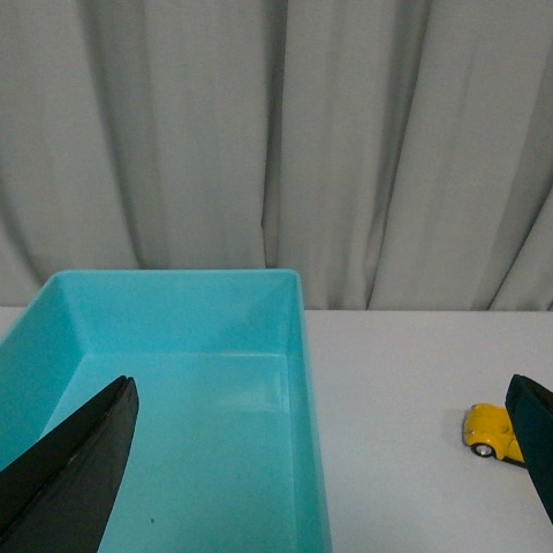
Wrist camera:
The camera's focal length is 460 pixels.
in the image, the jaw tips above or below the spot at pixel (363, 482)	above
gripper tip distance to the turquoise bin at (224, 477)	30.1 centimetres
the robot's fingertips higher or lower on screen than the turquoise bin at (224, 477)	higher
